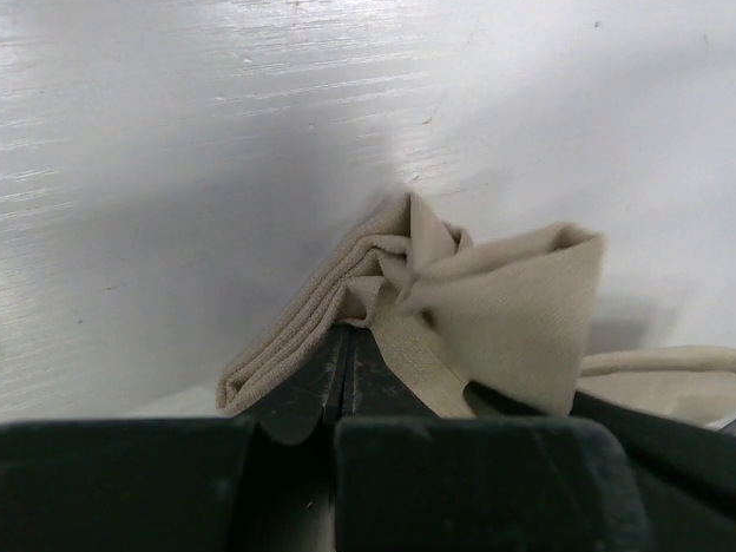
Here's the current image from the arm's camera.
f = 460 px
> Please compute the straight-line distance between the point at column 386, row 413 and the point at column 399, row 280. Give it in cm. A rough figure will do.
6cm
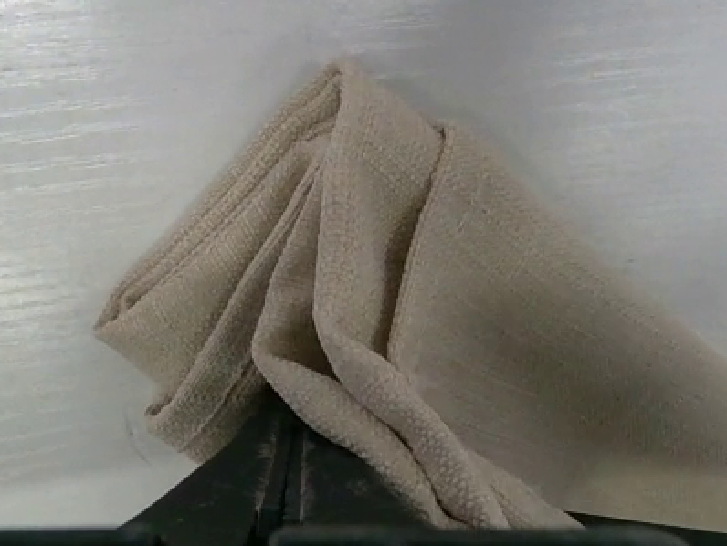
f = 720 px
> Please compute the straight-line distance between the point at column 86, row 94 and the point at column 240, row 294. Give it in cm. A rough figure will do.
4cm
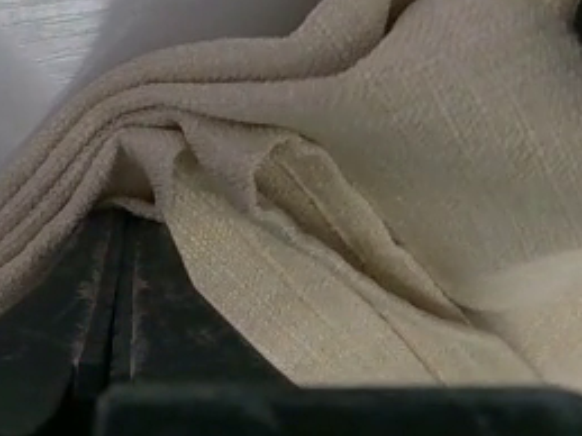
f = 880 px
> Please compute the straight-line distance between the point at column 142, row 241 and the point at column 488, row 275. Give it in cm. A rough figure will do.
6cm
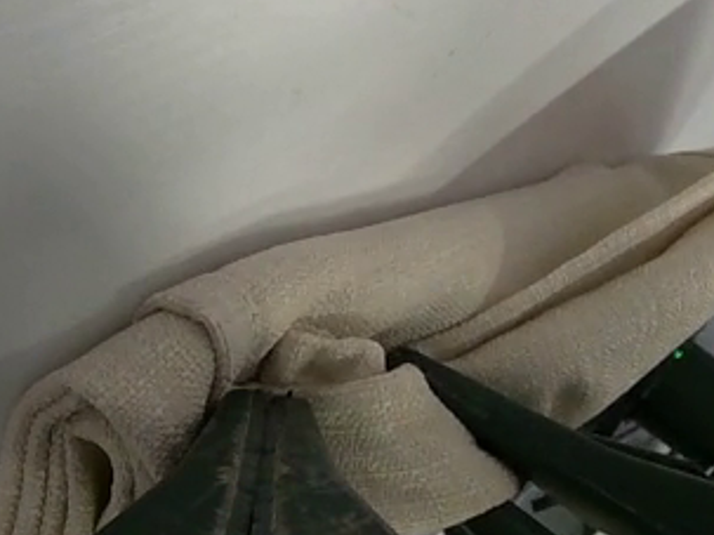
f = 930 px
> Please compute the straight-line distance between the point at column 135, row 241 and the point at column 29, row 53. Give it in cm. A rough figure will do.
4cm
